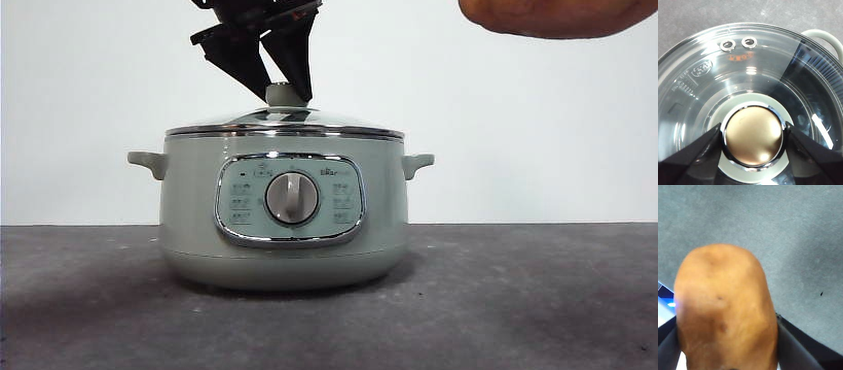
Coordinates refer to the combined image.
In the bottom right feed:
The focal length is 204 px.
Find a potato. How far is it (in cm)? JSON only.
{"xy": [724, 315], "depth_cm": 8.8}
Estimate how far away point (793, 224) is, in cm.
30.7
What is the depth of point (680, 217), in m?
0.330
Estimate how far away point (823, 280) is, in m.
0.300
